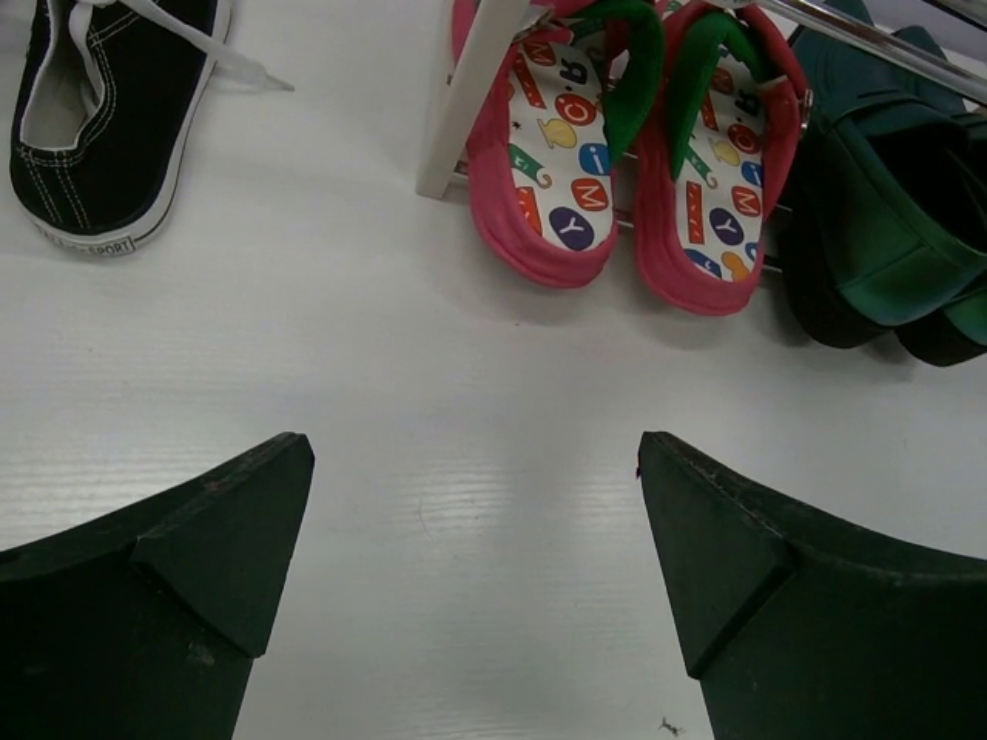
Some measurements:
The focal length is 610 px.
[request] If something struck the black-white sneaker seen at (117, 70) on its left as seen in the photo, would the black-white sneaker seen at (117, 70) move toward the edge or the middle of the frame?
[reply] the middle
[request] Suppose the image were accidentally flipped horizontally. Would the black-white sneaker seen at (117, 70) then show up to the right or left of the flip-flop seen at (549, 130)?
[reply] right
